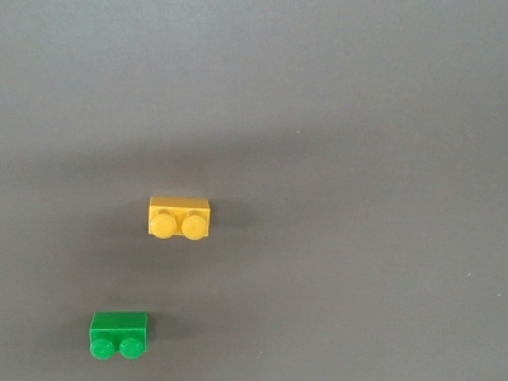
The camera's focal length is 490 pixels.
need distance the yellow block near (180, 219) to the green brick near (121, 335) 0.152 m.
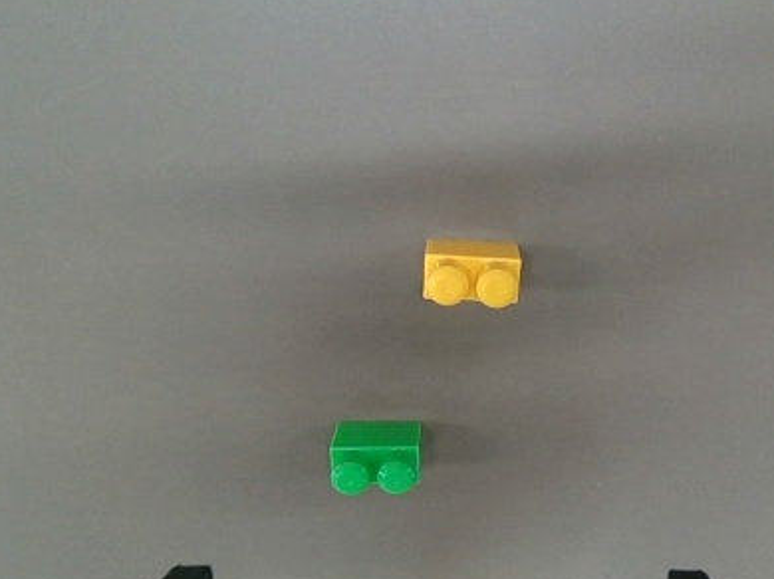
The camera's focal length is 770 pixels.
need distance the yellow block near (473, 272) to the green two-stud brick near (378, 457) 0.153 m.
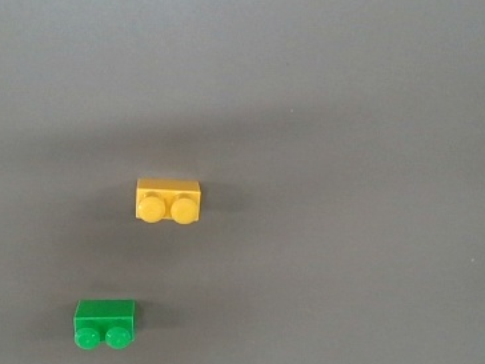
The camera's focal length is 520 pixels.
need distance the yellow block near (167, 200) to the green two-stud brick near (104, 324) 0.153 m.
